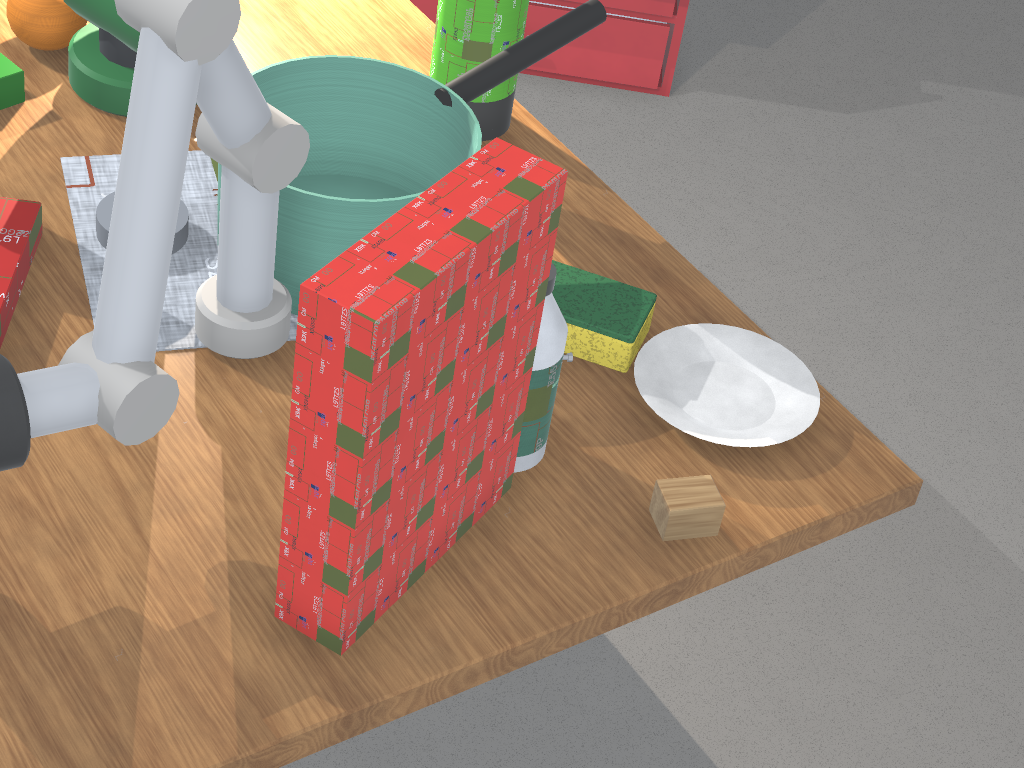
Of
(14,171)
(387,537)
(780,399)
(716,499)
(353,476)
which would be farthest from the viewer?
(14,171)

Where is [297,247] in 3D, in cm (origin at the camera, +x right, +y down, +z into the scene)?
(-15.8, -10.1, 144.6)

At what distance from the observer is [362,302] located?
1076mm

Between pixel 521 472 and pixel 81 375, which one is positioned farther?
pixel 521 472

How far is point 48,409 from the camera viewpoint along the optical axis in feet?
3.984

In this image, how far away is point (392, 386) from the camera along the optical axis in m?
1.118

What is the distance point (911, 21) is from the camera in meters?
3.928

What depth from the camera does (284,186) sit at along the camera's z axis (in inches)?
53.54

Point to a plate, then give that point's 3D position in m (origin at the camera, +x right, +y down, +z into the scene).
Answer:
(727, 385), at (0.164, 0.001, 1.488)

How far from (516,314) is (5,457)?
327 millimetres

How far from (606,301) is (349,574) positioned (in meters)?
0.394

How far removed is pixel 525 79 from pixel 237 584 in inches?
94.58

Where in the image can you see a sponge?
(602, 316)

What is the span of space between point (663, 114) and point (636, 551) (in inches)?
89.83

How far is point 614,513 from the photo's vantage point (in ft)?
4.495

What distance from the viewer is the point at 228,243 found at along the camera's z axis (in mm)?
1391

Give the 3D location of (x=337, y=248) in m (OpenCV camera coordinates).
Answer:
(-0.128, -0.100, 1.441)

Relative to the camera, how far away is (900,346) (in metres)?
3.103

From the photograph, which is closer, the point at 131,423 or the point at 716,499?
the point at 131,423
